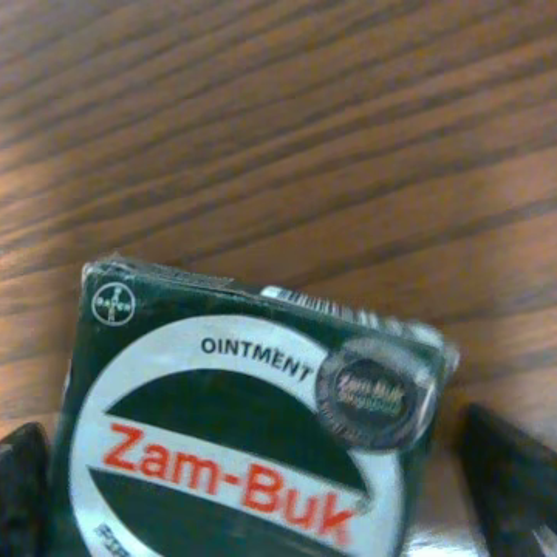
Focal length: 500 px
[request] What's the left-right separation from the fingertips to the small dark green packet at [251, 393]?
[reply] Right: 2 millimeters
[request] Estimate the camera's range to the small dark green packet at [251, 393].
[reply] About 80 millimeters
